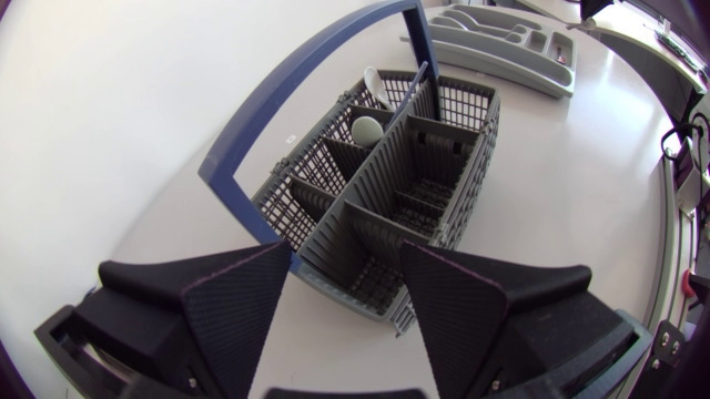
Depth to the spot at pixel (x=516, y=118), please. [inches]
12.0

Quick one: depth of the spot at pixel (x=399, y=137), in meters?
0.218

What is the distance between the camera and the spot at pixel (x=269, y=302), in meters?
0.083

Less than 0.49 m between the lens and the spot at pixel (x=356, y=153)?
Yep

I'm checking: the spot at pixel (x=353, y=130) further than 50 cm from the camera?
Nope

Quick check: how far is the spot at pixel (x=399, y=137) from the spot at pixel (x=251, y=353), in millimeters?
197

